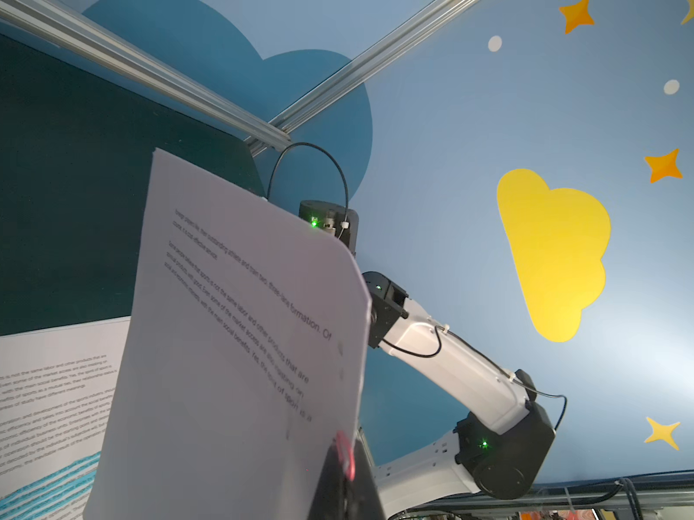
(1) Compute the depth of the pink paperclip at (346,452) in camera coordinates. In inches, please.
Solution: 3.1 inches
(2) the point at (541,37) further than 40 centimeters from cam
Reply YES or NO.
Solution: YES
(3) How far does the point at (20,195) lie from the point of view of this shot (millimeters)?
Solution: 320 millimeters
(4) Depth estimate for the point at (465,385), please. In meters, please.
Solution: 0.343 meters
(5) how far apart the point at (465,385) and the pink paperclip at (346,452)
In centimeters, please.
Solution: 31.5 centimeters
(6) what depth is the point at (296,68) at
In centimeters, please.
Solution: 63.8 centimeters
